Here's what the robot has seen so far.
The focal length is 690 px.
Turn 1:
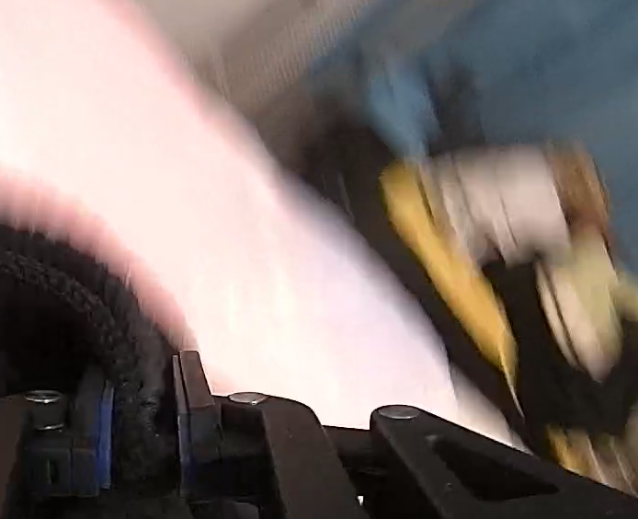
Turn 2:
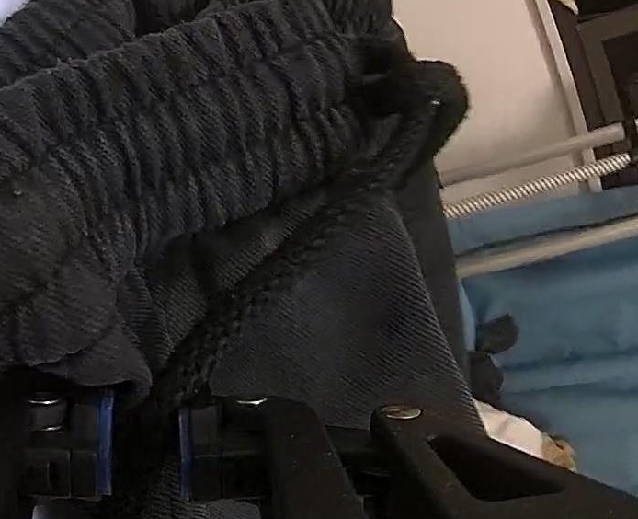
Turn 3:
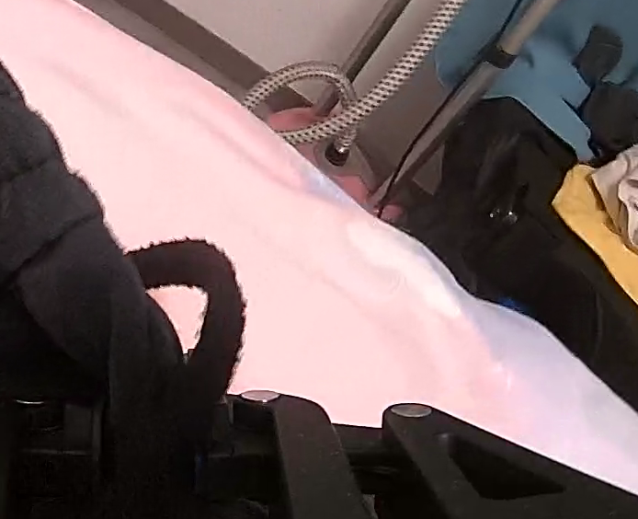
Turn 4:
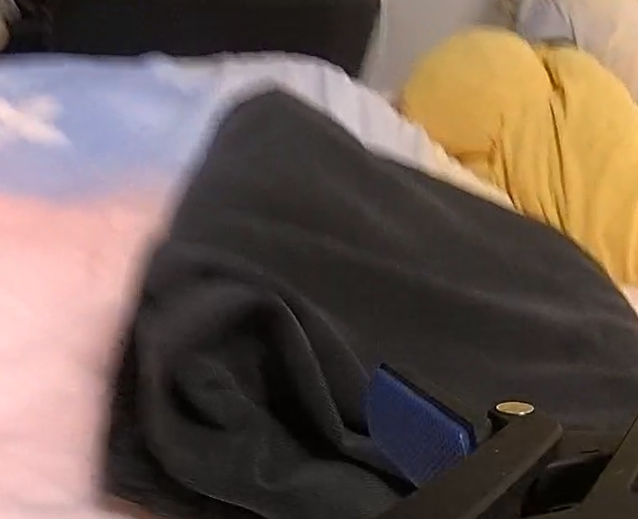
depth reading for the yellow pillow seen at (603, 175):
0.716m
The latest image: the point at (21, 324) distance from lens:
0.293m
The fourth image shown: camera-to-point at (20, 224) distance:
0.348m
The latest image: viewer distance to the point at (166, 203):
0.410m
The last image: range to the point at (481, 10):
1.245m
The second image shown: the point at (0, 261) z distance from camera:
0.099m
